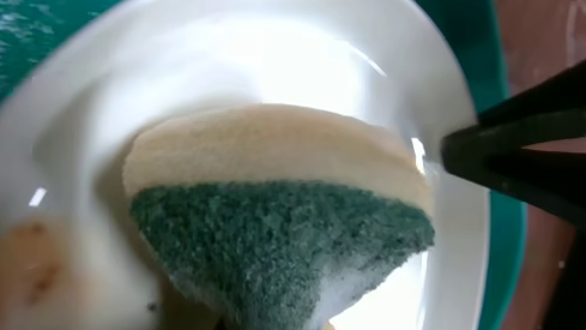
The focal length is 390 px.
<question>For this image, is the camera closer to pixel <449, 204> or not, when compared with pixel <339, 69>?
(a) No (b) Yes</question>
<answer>(a) No</answer>
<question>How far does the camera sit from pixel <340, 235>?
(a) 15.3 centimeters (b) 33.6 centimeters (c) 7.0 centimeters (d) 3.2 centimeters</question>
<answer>(c) 7.0 centimeters</answer>
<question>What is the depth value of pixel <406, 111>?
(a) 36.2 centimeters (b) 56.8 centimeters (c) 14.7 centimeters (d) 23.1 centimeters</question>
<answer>(c) 14.7 centimeters</answer>
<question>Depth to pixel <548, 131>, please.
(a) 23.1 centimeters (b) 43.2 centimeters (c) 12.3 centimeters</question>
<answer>(c) 12.3 centimeters</answer>
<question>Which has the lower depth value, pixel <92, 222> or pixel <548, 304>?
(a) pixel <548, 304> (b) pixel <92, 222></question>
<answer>(b) pixel <92, 222></answer>
